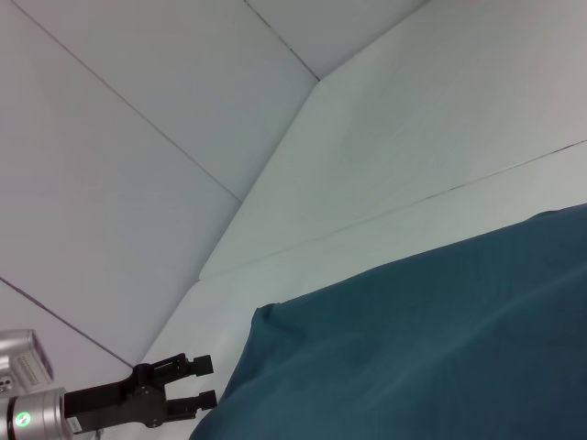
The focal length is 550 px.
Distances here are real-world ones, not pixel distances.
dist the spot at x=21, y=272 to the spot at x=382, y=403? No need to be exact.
Around 71cm.
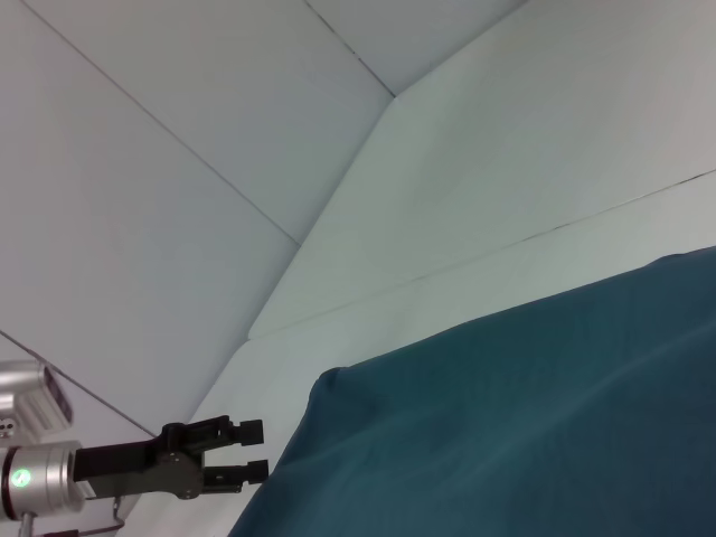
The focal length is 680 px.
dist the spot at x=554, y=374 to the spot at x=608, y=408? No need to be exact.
Around 6cm.
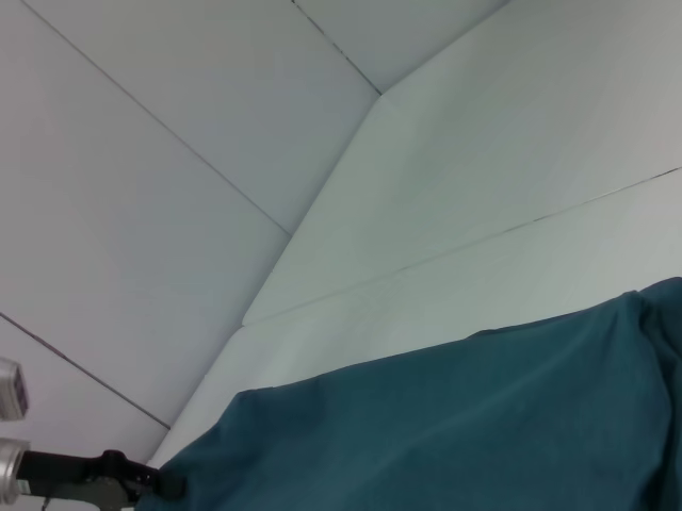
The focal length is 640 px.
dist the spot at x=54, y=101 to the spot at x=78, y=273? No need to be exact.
Around 27cm.
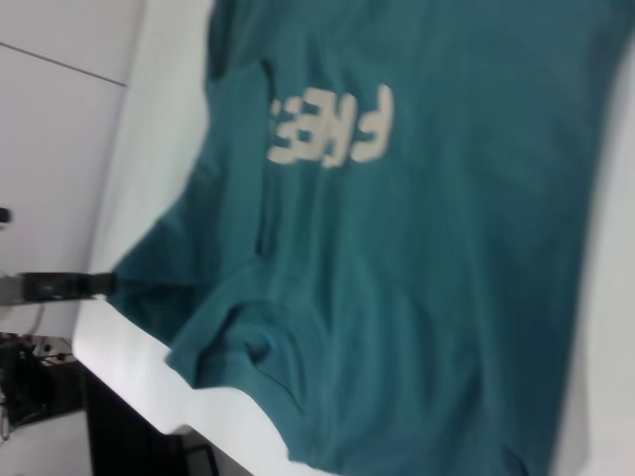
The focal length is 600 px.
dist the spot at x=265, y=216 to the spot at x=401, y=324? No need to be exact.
Around 19cm.
